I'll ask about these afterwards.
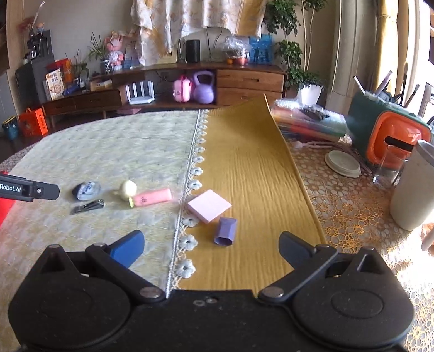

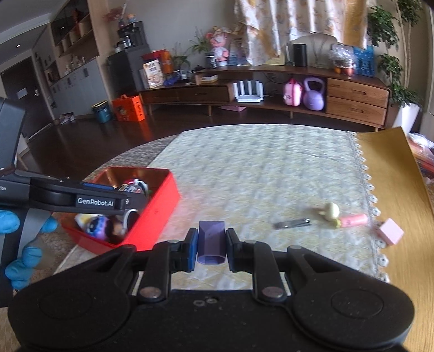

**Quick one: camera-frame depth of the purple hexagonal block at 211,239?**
Roughly 129 millimeters

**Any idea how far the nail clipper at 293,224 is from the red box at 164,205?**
Roughly 218 millimeters

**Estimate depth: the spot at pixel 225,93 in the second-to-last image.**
Roughly 1479 millimeters

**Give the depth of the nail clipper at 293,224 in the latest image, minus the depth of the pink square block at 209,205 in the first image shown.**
45 millimeters

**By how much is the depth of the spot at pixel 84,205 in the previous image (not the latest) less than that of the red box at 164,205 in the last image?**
81 millimeters

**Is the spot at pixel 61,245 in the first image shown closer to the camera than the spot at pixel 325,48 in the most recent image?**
Yes

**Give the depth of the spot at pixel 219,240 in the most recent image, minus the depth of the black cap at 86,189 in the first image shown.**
-149 millimeters

